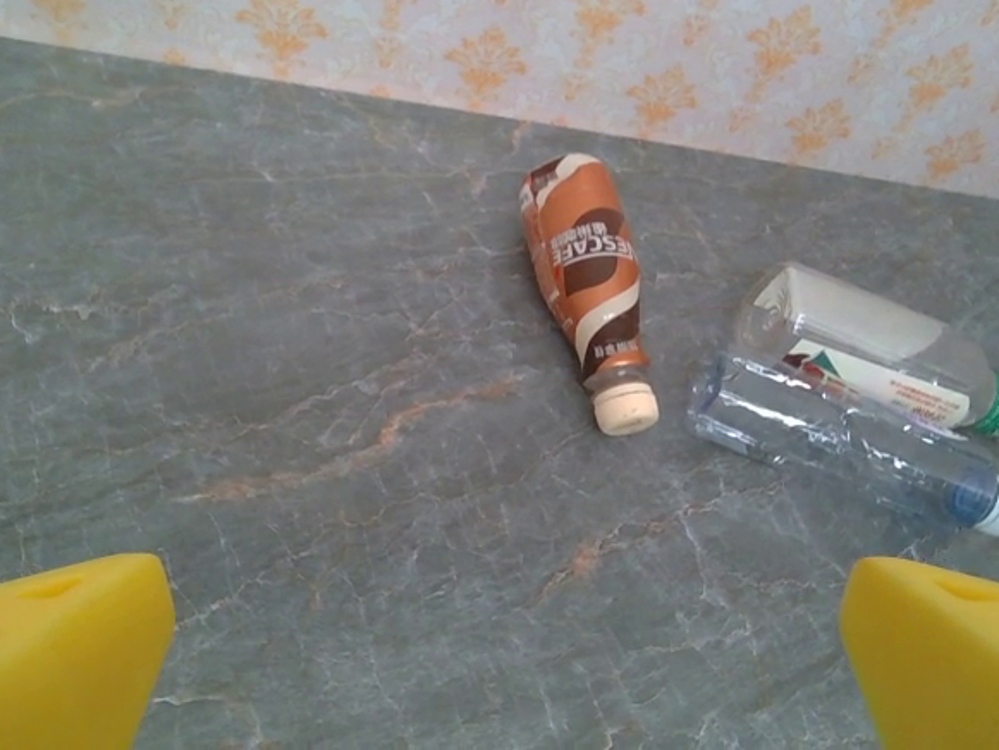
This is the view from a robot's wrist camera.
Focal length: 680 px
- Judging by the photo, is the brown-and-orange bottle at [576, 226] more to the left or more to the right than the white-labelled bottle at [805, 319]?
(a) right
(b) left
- b
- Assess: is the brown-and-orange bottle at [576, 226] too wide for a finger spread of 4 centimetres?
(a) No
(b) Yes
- b
